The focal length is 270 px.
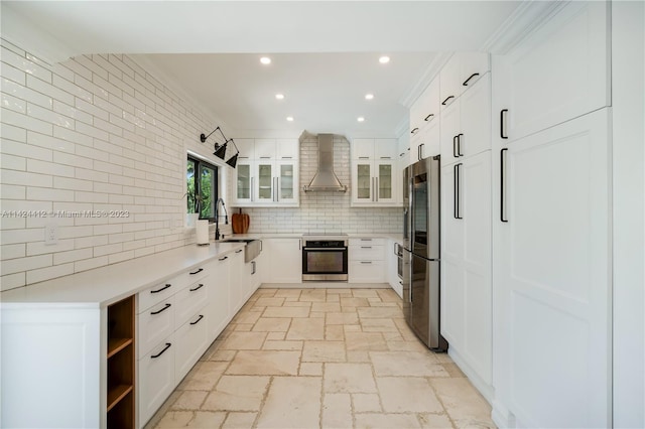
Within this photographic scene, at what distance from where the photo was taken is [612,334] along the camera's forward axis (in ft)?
3.14

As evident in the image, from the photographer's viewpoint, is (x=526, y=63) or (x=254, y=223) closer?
(x=526, y=63)

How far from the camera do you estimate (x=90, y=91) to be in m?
1.77

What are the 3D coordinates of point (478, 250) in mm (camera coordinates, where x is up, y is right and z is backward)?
(-242, 1051, -1798)

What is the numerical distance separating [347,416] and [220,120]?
3.89 meters

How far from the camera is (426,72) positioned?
2498mm

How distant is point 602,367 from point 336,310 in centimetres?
267

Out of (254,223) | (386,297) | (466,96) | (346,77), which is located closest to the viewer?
(466,96)

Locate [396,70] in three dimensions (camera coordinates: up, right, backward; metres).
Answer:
(1.38, 0.71, -2.56)

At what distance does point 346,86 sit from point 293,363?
2774 mm

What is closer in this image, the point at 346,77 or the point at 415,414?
the point at 415,414

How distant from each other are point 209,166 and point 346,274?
8.98ft

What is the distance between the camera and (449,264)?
2203mm

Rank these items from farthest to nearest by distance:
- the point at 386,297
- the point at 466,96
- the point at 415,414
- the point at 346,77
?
the point at 386,297
the point at 346,77
the point at 466,96
the point at 415,414

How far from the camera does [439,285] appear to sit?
7.81 feet

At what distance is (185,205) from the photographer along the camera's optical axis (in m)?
2.97

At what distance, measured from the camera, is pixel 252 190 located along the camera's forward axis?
4.62 meters

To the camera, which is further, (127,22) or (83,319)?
(127,22)

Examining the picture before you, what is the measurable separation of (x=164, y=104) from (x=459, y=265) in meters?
3.05

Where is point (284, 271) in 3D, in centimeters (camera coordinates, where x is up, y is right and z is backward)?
(-94, -62, -440)

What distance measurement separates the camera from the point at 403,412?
1.66m

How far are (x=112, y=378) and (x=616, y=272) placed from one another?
7.40 feet

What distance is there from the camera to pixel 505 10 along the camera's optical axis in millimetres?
1281
